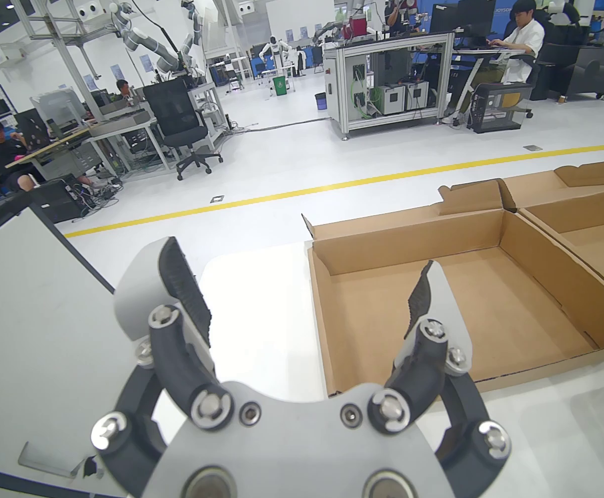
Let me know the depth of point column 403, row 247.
389 millimeters.
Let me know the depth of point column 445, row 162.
2131 millimeters.
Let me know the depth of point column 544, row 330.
271 millimeters.
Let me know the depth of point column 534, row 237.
317 millimeters.
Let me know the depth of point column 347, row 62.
2507 millimeters.
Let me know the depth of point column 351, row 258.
396 millimeters.
